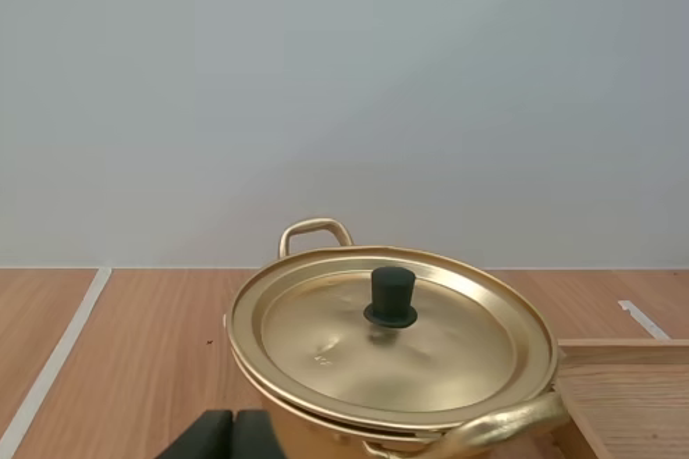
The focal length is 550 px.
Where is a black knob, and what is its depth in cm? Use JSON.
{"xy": [390, 310], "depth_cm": 27.8}
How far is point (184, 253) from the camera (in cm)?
49.0
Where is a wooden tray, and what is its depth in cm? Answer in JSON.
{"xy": [643, 445], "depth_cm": 30.0}
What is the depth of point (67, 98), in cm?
41.9
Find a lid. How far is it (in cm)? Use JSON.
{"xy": [390, 338], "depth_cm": 26.9}
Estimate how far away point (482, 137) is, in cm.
44.2
